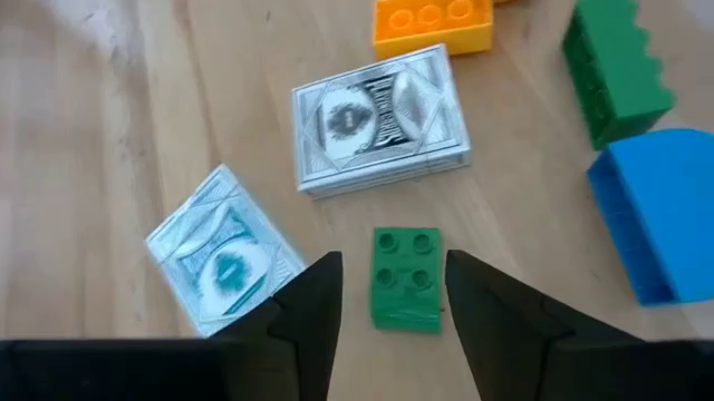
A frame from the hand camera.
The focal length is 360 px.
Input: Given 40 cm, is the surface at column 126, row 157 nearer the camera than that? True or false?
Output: True.
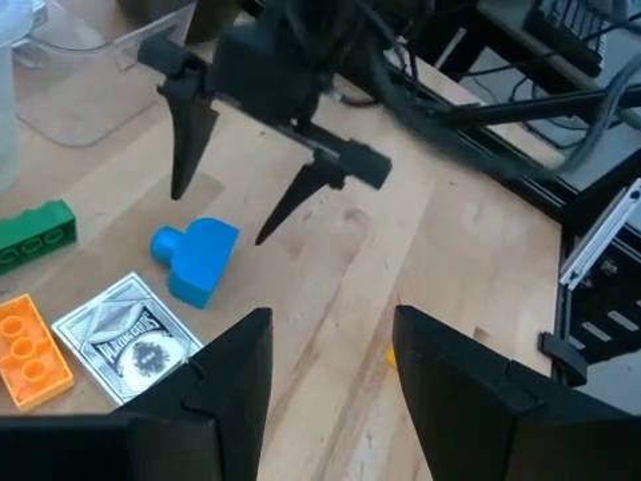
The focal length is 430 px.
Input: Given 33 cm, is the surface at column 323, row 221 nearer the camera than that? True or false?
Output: False.
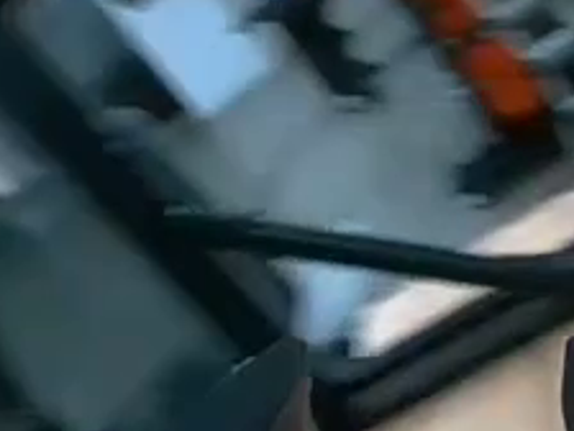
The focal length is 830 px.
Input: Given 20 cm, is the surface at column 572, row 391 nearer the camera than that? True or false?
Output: True.
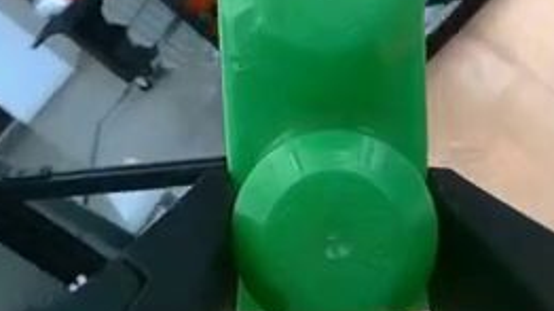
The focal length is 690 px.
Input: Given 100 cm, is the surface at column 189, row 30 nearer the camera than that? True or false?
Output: False.
